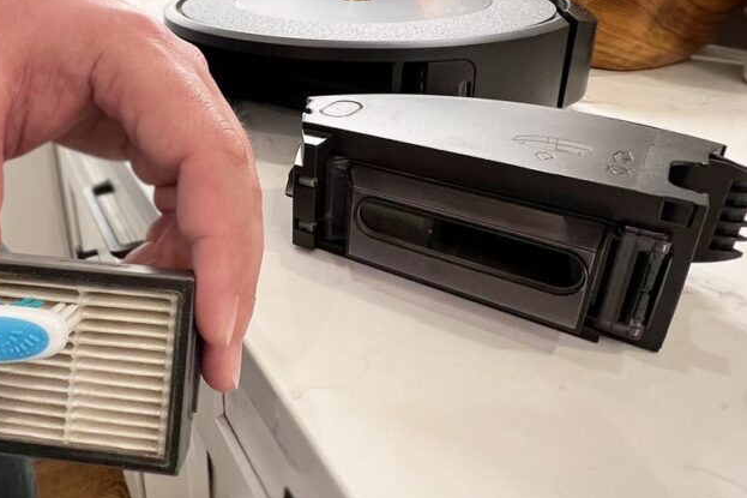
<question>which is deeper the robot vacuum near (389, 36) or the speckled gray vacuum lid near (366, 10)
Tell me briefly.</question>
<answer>That would be the speckled gray vacuum lid.</answer>
